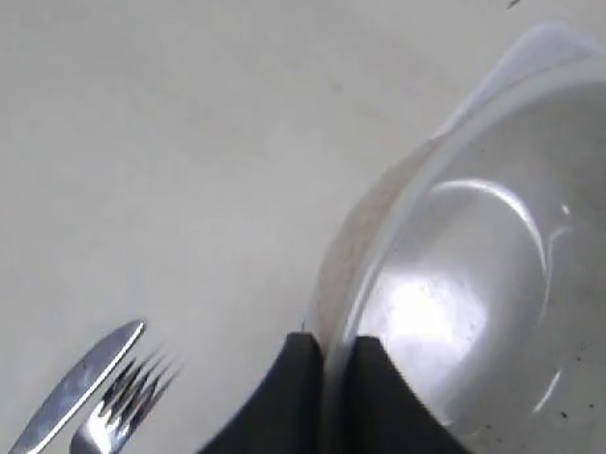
[INFO] sensor-to-point at x=437, y=327 distance: 17.4 cm
[INFO] depth at the point at x=297, y=319: 38.0 cm
[INFO] the point at x=519, y=279 depth estimate: 17.8 cm
[INFO] nearer of the point at x=531, y=193 and the point at x=244, y=233: The point at x=531, y=193
[INFO] the point at x=86, y=211 camera depth: 38.7 cm
[INFO] depth at the point at x=44, y=204: 38.7 cm
[INFO] Euclidean the point at x=437, y=327–the point at x=519, y=279: 2.7 cm
